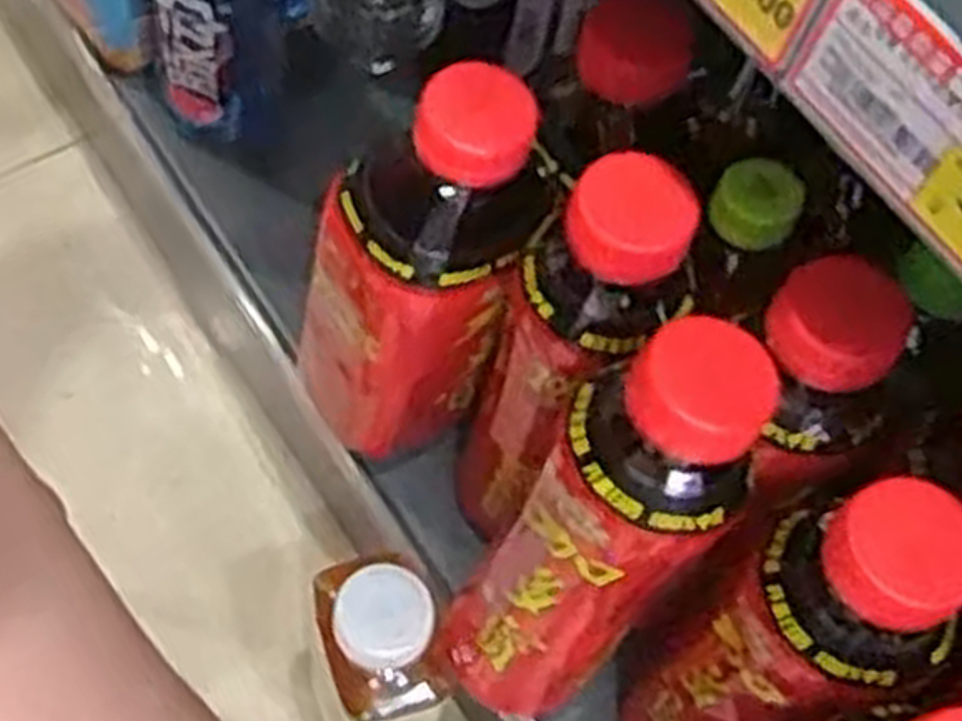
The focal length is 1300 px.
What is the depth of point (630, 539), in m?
0.42
